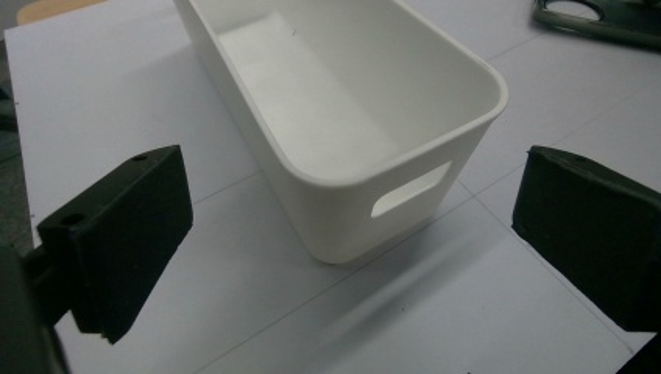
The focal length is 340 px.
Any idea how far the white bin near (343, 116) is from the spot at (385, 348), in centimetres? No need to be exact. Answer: about 16 cm
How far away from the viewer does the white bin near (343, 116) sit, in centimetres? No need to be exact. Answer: about 25 cm
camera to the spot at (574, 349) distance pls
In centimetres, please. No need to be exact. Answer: about 17 cm
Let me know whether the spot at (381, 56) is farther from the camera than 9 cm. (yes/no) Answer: yes
